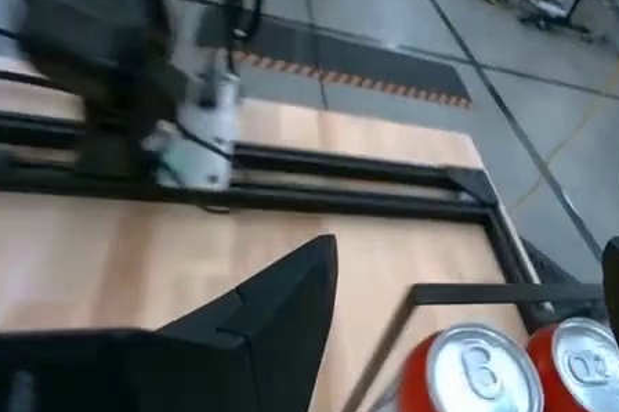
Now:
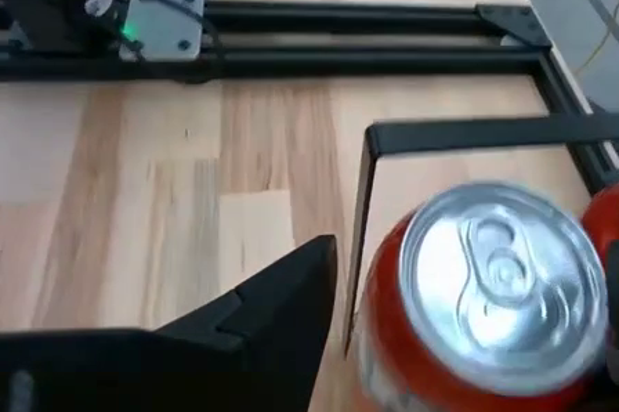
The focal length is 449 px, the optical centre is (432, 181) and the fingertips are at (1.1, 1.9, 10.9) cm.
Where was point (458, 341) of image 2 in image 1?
out of view
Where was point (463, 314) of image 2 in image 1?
[463, 404]
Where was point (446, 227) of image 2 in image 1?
[452, 348]
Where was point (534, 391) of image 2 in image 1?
out of view
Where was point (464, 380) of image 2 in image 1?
out of view
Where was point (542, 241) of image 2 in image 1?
[505, 361]
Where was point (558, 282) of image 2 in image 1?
[514, 388]
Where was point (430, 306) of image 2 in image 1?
[445, 396]
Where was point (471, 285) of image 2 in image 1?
[467, 385]
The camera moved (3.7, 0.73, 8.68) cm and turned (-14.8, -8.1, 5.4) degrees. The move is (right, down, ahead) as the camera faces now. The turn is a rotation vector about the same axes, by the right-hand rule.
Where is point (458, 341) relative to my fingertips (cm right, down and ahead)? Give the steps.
Same point in image 1: out of view, so can't triangulate
Estimated depth ≈ 9.8 cm
Right of the camera = (x − centre x) × depth / focal length = (458 − 432) × 9.8 / 449 = 0.6 cm
Down from the camera = (y − centre y) × depth / focal length = (341 − 181) × 9.8 / 449 = 3.5 cm
Offset = (right, down, depth) − fingertips = (0.6, 3.5, 9.8) − (1.1, 1.9, 10.9) = (-0.5, 1.6, -1.1) cm
Would closing now pinch that exact spot? maybe
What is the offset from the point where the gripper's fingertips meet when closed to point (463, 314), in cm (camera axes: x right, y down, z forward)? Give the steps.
Same point in image 1: (463, 404)
Lens distortion: small
Corrected for the turn = (463, 404) rotated by (14.8, 8.1, -5.4) degrees = (537, 270)
Shift in x = 537 − 463 = 74 px
Pixels from centre = 537 − 432 = 105 px
Depth = (focal length × move right − pixels from centre × move ahead) / shift = (449 × 3.7 − 105 × 8.68) / 74 = (1661.3 − 911.4) / 74 = 749.9 / 74 = 10.1 cm
Right of the camera = (x − centre x) × depth / focal length = (463 − 432) × 10.1 / 449 = 0.7 cm
Down from the camera = (y − centre y) × depth / focal length = (314 − 181) × 10.1 / 449 = 3.0 cm
Offset = (right, down, depth) − fingertips = (0.7, 3.0, 10.1) − (1.1, 1.9, 10.9) = (-0.4, 1.1, -0.8) cm
Would closing now pinch that exact spot? yes
